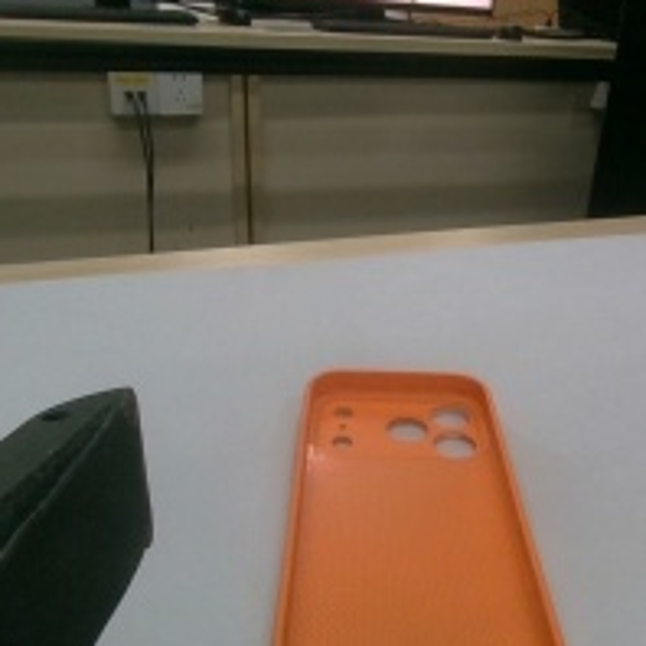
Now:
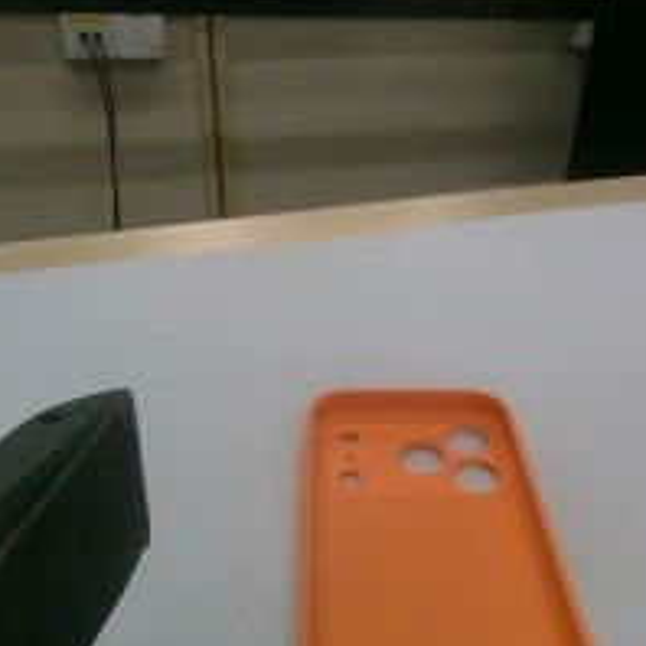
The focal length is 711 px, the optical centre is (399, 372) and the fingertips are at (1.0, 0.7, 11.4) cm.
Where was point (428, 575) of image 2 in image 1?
[403, 520]
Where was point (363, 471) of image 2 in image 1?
[353, 438]
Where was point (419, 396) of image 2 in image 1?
[407, 377]
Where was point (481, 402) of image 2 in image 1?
[464, 385]
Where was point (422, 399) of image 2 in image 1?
[411, 381]
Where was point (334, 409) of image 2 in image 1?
[331, 387]
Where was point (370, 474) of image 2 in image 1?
[359, 441]
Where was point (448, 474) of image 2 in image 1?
[430, 443]
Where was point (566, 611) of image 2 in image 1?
[524, 552]
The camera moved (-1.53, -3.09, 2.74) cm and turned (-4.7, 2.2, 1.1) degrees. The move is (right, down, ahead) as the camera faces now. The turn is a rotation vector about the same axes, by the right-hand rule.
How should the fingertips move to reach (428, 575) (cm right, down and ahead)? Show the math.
In image 1: (403, 520)
Lens distortion: small
Corrected for the turn = (403, 520) rotated by (4.7, -2.2, -1.1) degrees = (378, 460)
Disparity in y = 460 - 575 = -115 px
Pixels from centre = 460 - 372 = 88 px
Depth = (focal length * move down - pixels from centre * move ahead) / disparity = (711 * (-3.09) - 88 * 2.74) / (-115) = (-2196.99 - 241.12) / (-115) = -2438.11 / (-115) = 21.2 cm
Right of the camera = (x - centre x) * depth / focal length = (428 - 399) * 21.2 / 711 = 0.9 cm
Down from the camera = (y - centre y) * depth / focal length = (575 - 372) * 21.2 / 711 = 6.1 cm
From the fingertips = (right, down, depth) - fingertips = (0.9, 6.1, 21.2) - (1.0, 0.7, 11.4) = (-0.1, 5.4, 9.8) cm
Between the fingers? no
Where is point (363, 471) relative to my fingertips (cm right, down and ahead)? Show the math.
In image 1: (353, 438)
Lens distortion: small
Corrected for the turn = (353, 438) rotated by (4.7, -2.2, -1.1) degrees = (326, 381)
Disparity in y = 381 - 471 = -90 px
Pixels from centre = 381 - 372 = 9 px
Depth = (focal length * move down - pixels from centre * move ahead) / disparity = (711 * (-3.09) - 9 * 2.74) / (-90) = (-2196.99 - 24.66) / (-90) = -2221.65 / (-90) = 24.7 cm
Right of the camera = (x - centre x) * depth / focal length = (363 - 399) * 24.7 / 711 = -1.3 cm
Down from the camera = (y - centre y) * depth / focal length = (471 - 372) * 24.7 / 711 = 3.4 cm
From the fingertips = (right, down, depth) - fingertips = (-1.3, 3.4, 24.7) - (1.0, 0.7, 11.4) = (-2.3, 2.7, 13.3) cm
Between the fingers? no
